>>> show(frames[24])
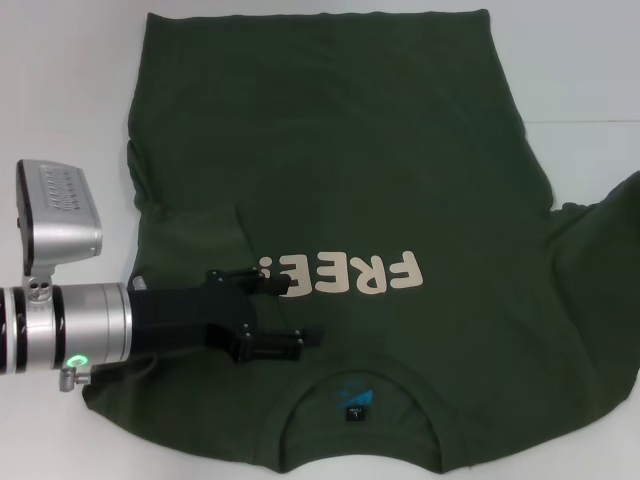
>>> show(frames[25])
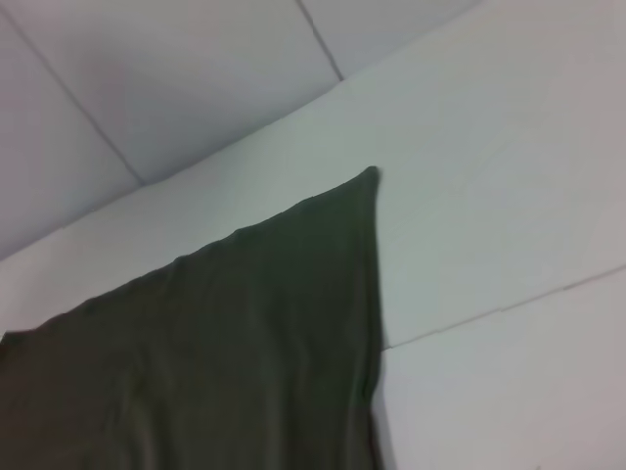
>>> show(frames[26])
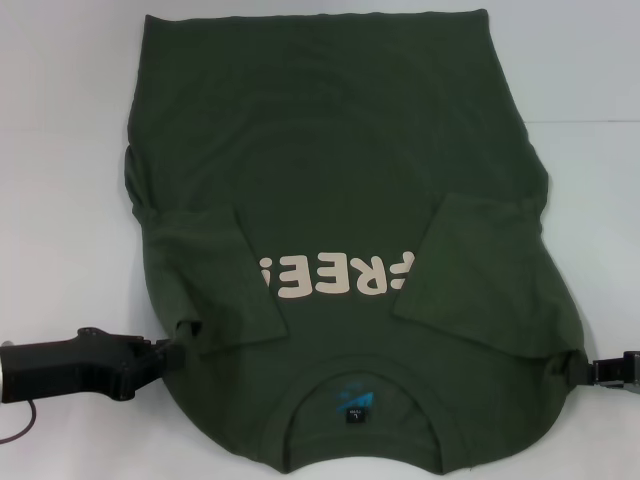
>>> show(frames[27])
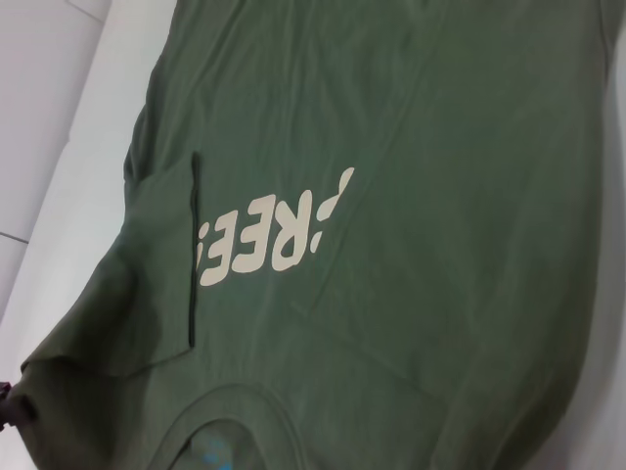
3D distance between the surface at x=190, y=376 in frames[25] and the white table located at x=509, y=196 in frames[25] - 29 cm
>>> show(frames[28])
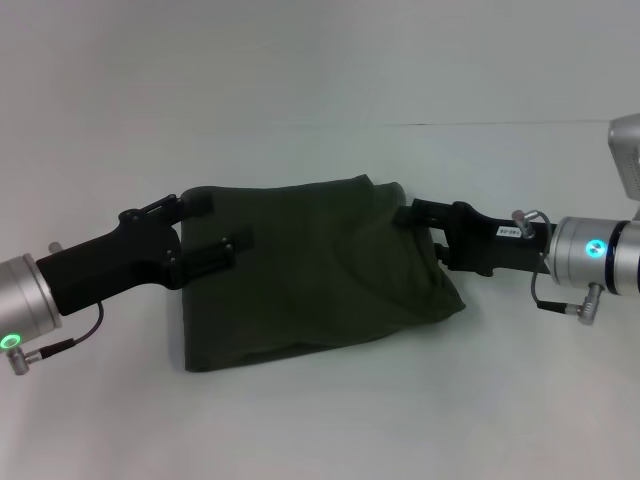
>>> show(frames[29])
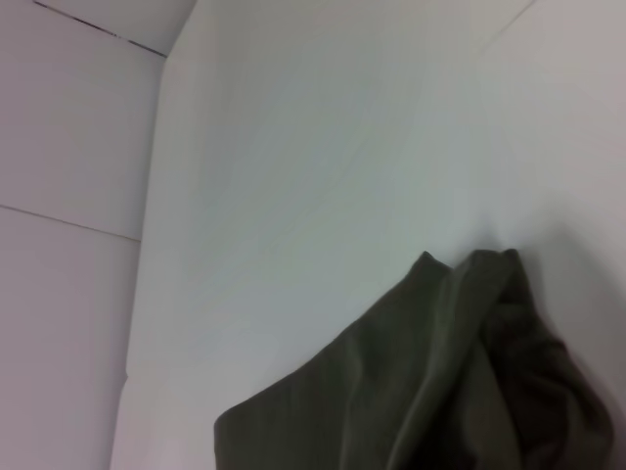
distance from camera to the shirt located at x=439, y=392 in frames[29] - 22 cm
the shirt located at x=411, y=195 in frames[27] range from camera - 29 cm
